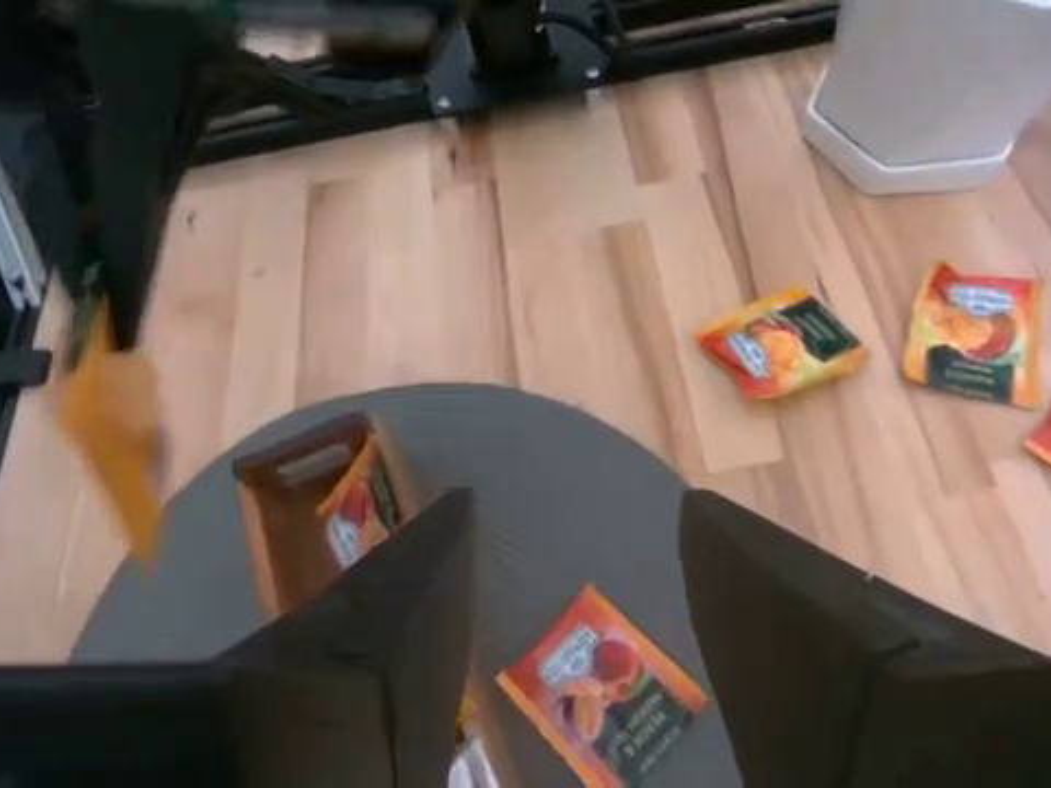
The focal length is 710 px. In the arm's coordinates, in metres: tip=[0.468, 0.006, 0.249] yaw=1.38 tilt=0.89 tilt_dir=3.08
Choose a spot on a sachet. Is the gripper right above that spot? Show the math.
Sachet: pixel (601, 690)
Where the gripper would land: (631, 706)
Error right in the image ~ -0.013 m
Error up in the image ~ 0.007 m
Image right, in the arm's axes = (cos(yaw), sin(yaw)) = (cos(1.38), sin(1.38)) = (0.190, 0.982)
Image up, in the arm's axes = (-sin(yaw), cos(yaw)) = (-0.982, 0.190)
Move = error right * image right + error up * image up = -0.013 * (0.190, 0.982) + 0.007 * (-0.982, 0.190) = (-0.009, -0.011) m
Goal = tip + move = (0.468, 0.006) + (-0.009, -0.011) = (0.459, -0.005) m
Distance to move = sqrt((-0.009)**2 + (-0.011)**2) = 0.014 m
Lined up (within 0.02 m)? 0.014 < 0.02, so yes
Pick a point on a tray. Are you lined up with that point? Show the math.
Tray: pixel (296, 535)
Where the gripper would land: (631, 706)
Error right in the image ~ -0.171 m
Error up in the image ~ 0.086 m
Image right, in the arm's axes = (cos(yaw), sin(yaw)) = (cos(1.38), sin(1.38)) = (0.190, 0.982)
Image up, in the arm's axes = (-sin(yaw), cos(yaw)) = (-0.982, 0.190)
Move = error right * image right + error up * image up = -0.171 * (0.190, 0.982) + 0.086 * (-0.982, 0.190) = (-0.117, -0.152) m
Goal = tip + move = (0.468, 0.006) + (-0.117, -0.152) = (0.351, -0.146) m
Distance to move = sqrt((-0.117)**2 + (-0.152)**2) = 0.192 m
Lined up (within 0.02 m)? 0.192 >= 0.02, so no
